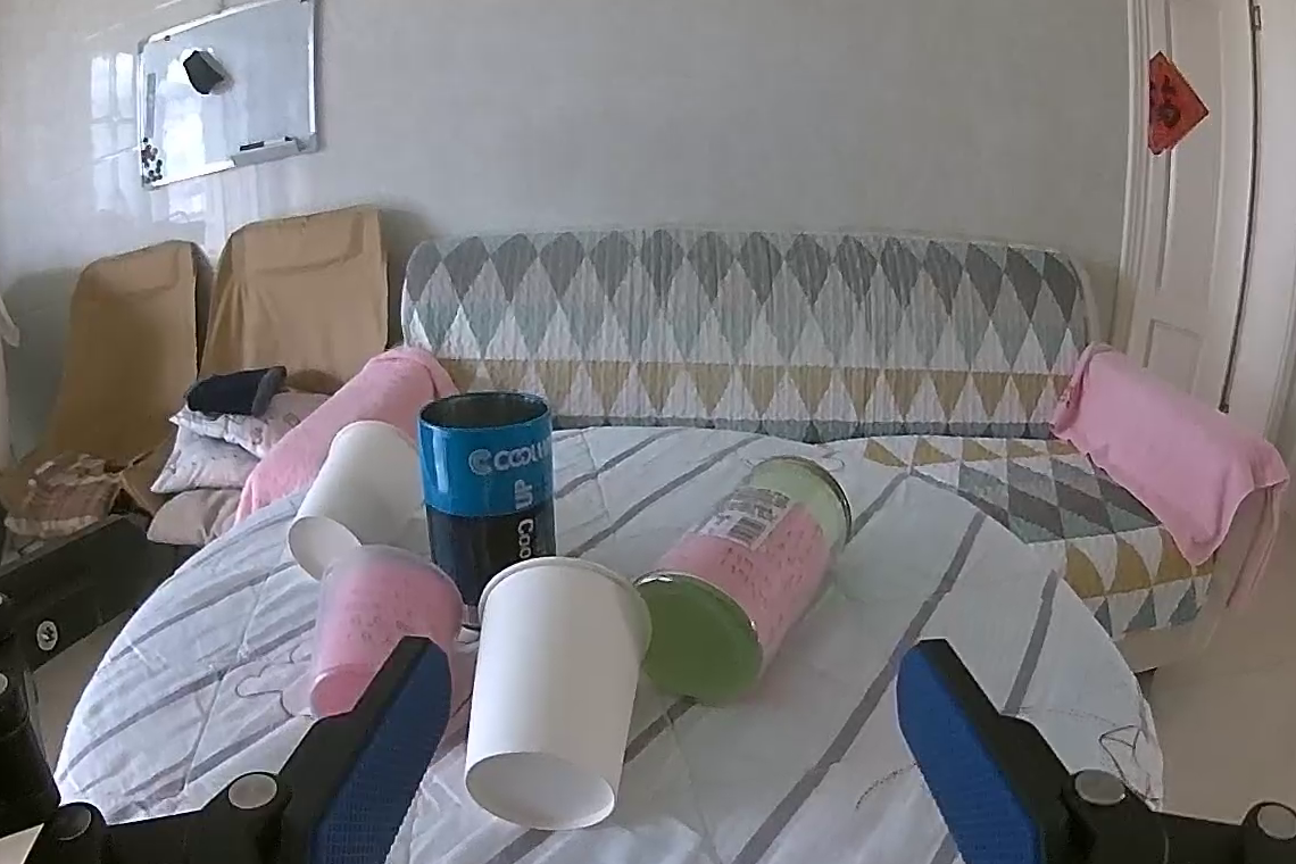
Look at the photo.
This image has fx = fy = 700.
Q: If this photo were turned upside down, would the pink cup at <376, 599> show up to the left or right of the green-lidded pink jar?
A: right
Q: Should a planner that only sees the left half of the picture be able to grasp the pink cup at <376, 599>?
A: yes
